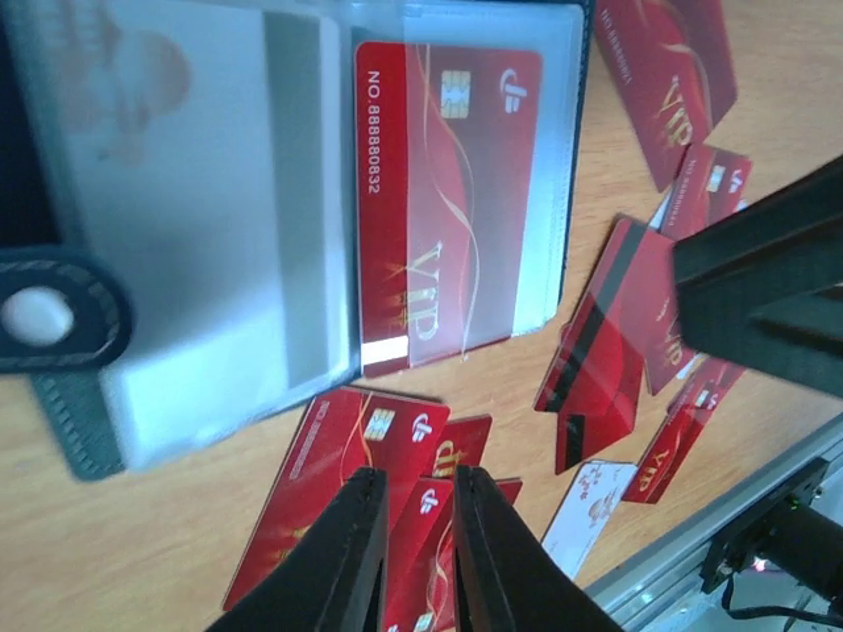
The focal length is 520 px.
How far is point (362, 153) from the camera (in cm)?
11.9
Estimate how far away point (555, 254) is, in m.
0.17
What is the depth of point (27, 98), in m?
0.08
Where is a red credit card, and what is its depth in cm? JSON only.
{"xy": [445, 112], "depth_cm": 12.6}
